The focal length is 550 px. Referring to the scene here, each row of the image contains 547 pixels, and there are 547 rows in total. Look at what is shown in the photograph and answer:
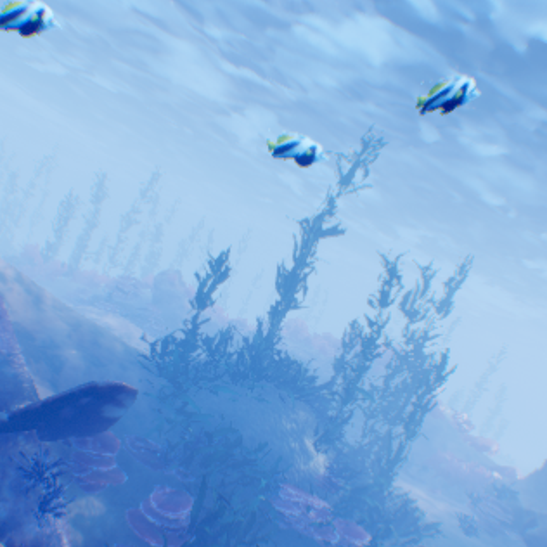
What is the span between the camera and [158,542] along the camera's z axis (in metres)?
8.47

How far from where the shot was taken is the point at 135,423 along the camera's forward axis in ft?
36.5

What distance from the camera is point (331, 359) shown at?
24534mm

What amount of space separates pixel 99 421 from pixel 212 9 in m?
16.9

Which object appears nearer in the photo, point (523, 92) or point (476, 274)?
point (523, 92)

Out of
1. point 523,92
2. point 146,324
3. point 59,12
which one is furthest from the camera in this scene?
point 59,12

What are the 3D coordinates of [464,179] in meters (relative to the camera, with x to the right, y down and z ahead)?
(8.58, -3.99, 26.43)

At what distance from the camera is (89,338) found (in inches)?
472

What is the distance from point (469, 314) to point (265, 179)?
36996 millimetres

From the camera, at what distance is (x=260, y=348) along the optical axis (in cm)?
1364

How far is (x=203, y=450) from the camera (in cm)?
1120

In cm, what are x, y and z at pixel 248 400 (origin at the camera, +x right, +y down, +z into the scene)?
(-62, 306, 1273)

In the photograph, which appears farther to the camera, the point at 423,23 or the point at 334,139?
the point at 334,139

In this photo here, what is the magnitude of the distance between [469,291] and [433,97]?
5225cm

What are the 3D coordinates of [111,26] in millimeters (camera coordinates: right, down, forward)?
(-7435, -10869, 26968)

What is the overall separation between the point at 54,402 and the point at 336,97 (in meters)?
19.2

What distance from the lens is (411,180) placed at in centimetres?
2987

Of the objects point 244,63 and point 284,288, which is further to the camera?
point 244,63

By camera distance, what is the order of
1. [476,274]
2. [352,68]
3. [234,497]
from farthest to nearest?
[476,274]
[352,68]
[234,497]

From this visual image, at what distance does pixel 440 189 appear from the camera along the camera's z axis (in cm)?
2921

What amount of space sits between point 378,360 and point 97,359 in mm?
16709

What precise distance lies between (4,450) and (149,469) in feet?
12.0

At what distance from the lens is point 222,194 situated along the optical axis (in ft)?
198
